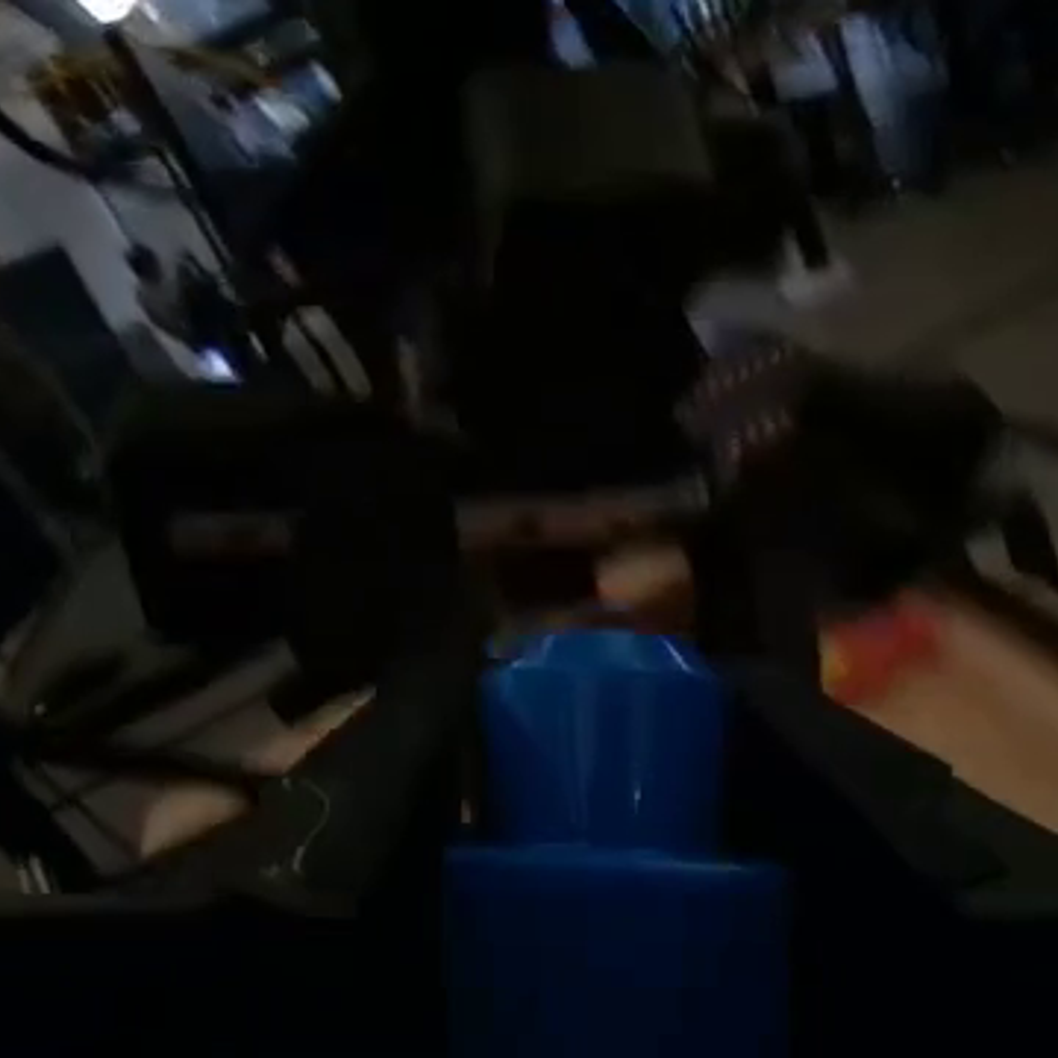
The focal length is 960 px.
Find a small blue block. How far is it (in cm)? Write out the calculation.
Position in the image: (598, 771)
Edge pixels: (486, 731), (724, 746)
Size in pixels = √((724 - 486)² + (746 - 731)²) = 238 px
Real size ≈ 2.4 cm
Distance from the camera = focal length · real size / size in pixels = 960 · 2.4 / 238 = 9.7 cm
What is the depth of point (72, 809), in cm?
81.4
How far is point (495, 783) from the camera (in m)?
0.092
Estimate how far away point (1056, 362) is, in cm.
267.3
